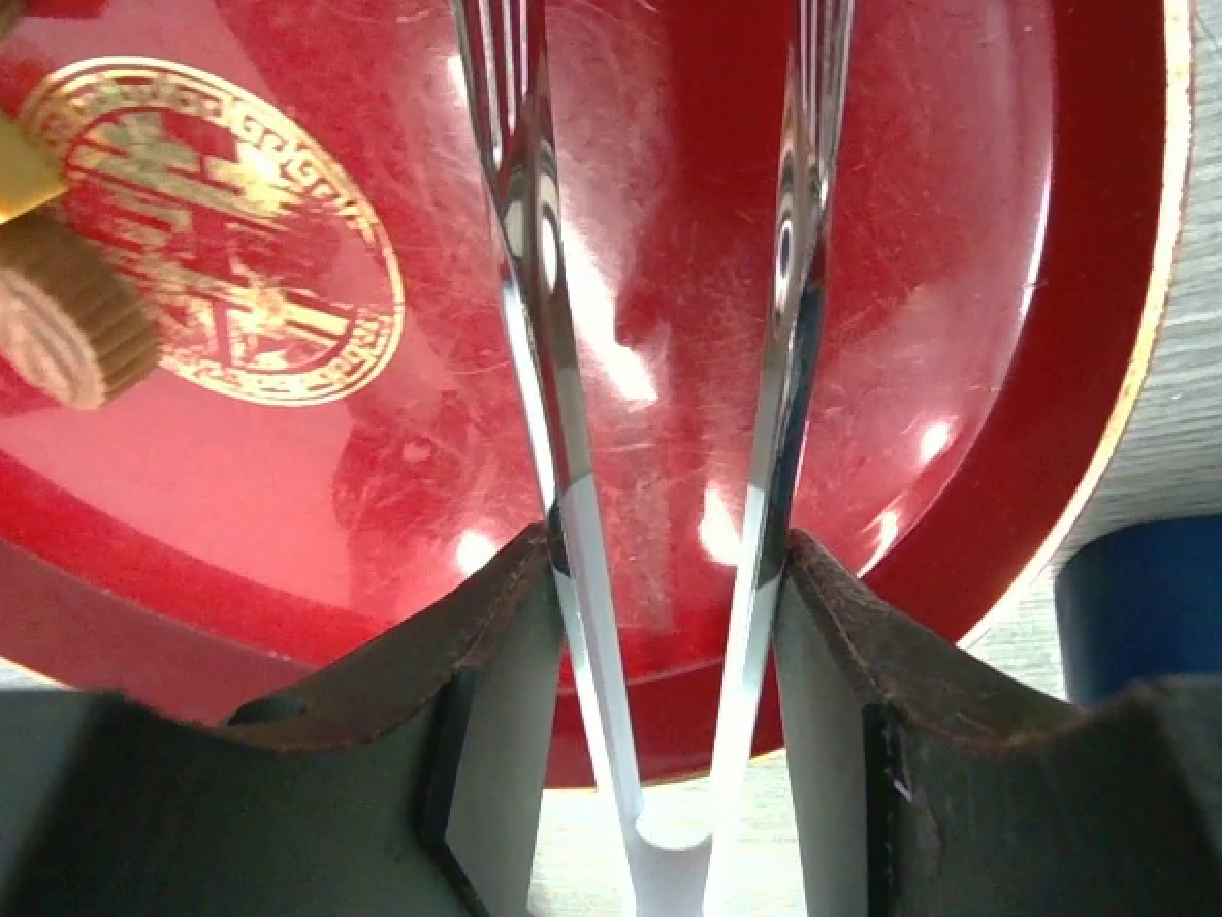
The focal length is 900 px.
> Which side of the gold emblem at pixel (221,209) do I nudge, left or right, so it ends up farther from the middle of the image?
right
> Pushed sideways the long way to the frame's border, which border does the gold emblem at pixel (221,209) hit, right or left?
right
